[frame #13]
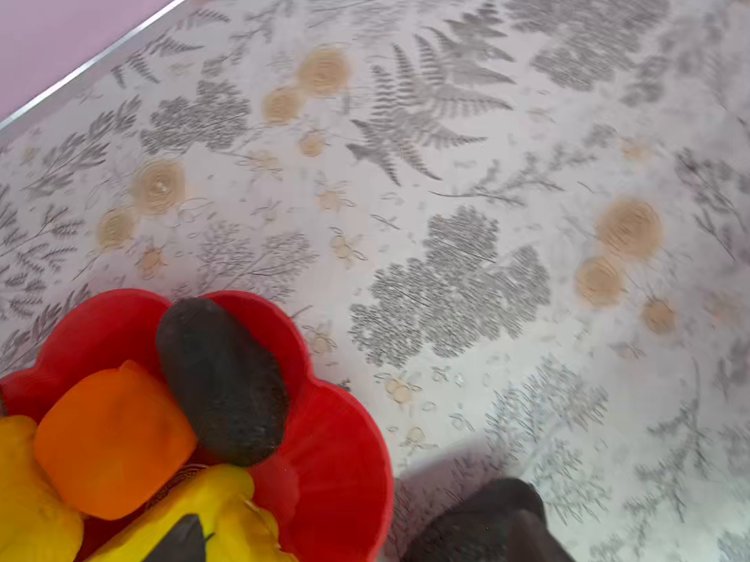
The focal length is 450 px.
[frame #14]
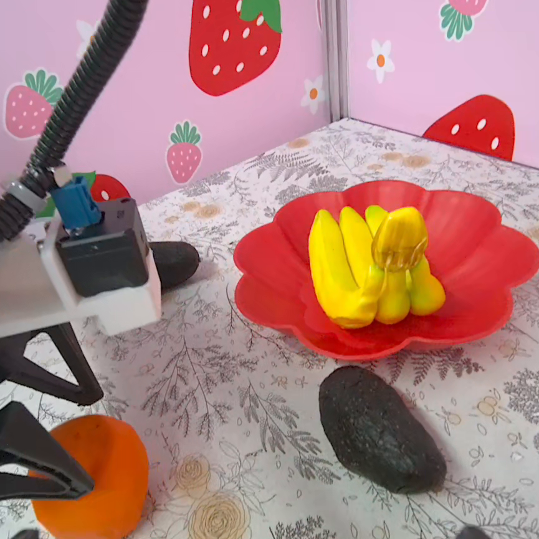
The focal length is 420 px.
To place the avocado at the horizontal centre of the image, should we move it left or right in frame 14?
Left.
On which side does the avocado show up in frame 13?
Left.
